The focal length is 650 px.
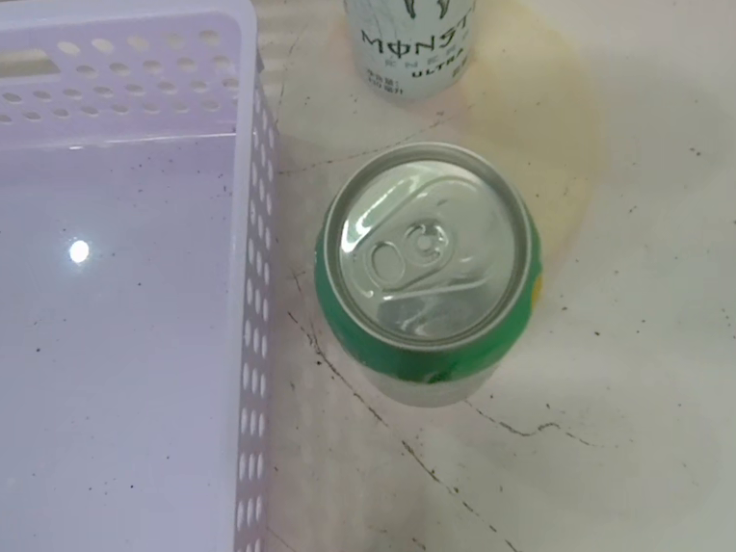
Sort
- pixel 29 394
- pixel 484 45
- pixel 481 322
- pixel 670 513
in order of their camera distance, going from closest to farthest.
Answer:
1. pixel 481 322
2. pixel 670 513
3. pixel 29 394
4. pixel 484 45

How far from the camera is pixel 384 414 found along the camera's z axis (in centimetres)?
27.7

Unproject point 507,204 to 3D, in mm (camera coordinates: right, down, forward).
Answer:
(37, -18, 178)

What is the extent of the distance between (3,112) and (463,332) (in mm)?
251

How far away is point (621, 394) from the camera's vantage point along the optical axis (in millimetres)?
272

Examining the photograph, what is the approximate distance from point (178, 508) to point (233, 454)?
9.5 centimetres

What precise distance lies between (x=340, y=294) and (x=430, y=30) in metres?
0.133

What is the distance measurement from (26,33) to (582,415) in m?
0.264

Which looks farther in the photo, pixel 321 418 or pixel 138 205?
pixel 138 205

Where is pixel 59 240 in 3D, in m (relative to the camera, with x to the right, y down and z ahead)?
(-0.152, -0.016, 0.307)

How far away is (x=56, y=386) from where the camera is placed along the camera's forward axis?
289 millimetres

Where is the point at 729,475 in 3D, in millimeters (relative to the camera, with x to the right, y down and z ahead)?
(139, 72, 262)

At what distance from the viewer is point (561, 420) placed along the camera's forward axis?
0.890ft

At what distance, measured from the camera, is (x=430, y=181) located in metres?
0.180

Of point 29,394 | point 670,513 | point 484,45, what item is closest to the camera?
point 670,513

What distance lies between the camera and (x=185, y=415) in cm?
28.1

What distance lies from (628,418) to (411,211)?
14.8cm

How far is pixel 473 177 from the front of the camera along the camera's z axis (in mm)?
180

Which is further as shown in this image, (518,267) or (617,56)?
(617,56)

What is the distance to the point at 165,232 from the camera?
0.303 meters

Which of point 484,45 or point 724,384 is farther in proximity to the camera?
point 484,45

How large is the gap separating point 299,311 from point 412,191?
0.410 ft

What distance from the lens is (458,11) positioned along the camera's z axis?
257mm
